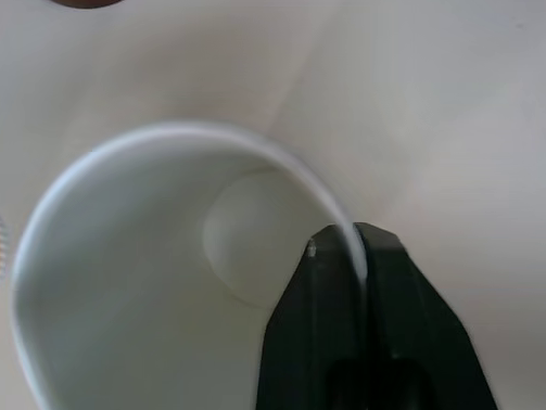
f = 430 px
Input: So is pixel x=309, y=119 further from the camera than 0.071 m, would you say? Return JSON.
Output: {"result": true}
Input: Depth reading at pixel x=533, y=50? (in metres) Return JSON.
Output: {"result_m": 0.143}
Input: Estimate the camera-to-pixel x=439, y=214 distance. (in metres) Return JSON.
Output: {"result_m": 0.157}
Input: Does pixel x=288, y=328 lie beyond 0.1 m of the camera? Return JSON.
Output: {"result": false}
